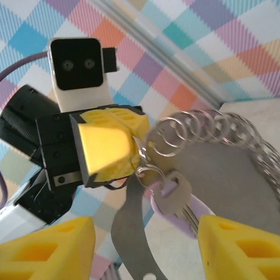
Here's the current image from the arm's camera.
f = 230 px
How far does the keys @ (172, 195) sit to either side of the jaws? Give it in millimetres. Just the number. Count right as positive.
16
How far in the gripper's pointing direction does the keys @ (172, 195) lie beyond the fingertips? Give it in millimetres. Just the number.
36
